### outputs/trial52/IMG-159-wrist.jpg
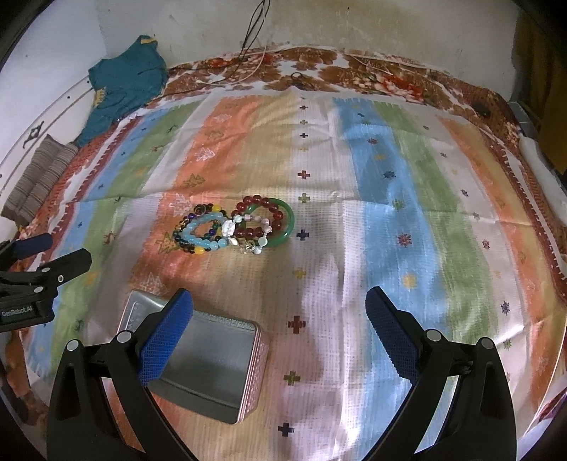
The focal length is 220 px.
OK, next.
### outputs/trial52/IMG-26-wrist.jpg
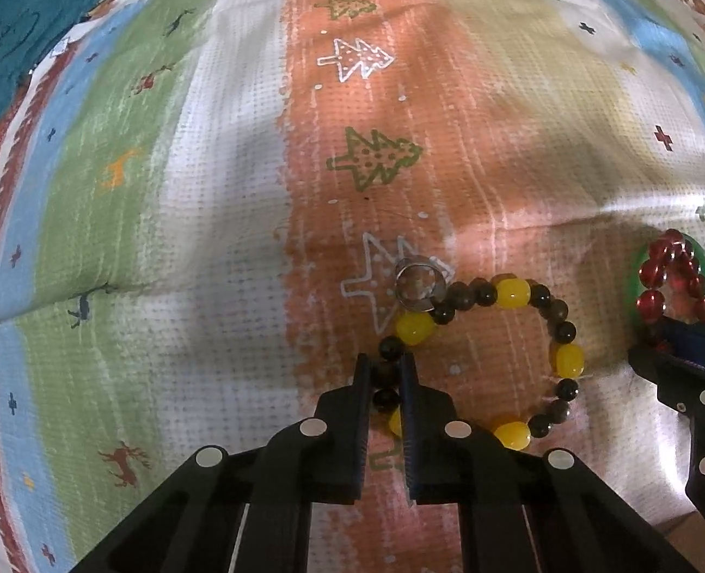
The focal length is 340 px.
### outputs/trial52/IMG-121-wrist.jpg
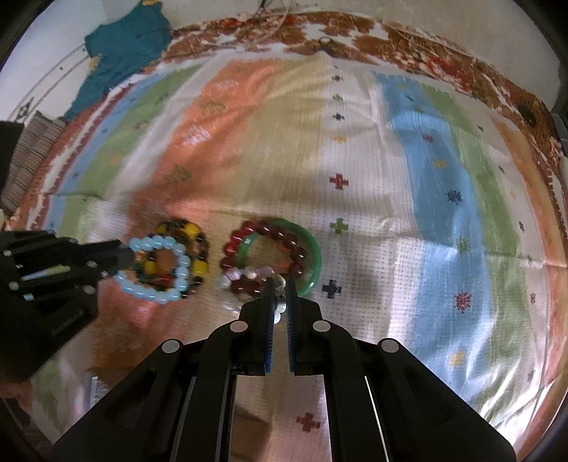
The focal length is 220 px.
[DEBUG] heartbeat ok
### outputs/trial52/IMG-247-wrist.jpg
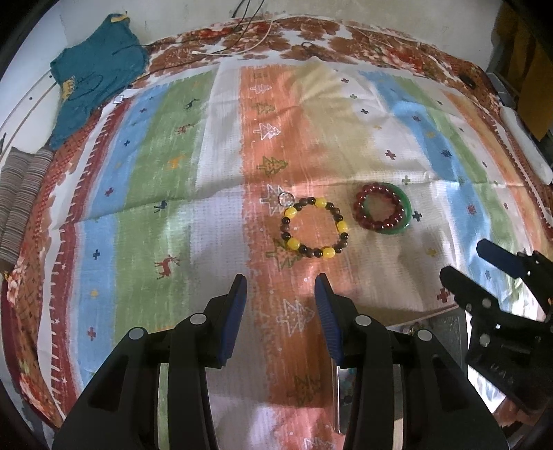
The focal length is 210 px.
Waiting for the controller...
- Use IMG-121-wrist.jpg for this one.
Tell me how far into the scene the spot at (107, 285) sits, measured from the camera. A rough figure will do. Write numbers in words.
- seven inches
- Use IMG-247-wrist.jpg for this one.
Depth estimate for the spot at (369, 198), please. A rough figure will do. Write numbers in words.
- ten inches
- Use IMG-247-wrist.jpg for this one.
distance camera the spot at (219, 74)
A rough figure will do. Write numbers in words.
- fifteen inches
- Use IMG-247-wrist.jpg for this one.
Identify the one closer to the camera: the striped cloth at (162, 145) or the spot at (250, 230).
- the spot at (250, 230)
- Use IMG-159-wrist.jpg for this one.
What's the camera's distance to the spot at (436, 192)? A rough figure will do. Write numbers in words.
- twelve inches
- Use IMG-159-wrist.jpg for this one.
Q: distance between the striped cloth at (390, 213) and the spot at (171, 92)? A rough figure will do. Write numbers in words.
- thirty-two inches
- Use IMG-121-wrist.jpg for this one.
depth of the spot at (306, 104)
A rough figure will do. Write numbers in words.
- eleven inches
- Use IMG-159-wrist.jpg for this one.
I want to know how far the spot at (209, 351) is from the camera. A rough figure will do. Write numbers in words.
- eight inches
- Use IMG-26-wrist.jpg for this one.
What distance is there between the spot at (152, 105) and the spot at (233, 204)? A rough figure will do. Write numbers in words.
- four inches
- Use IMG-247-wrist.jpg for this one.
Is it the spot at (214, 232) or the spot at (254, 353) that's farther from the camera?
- the spot at (214, 232)
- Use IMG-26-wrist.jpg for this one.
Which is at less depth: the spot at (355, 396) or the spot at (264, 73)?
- the spot at (355, 396)
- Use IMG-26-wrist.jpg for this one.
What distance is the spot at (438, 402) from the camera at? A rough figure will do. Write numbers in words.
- three inches
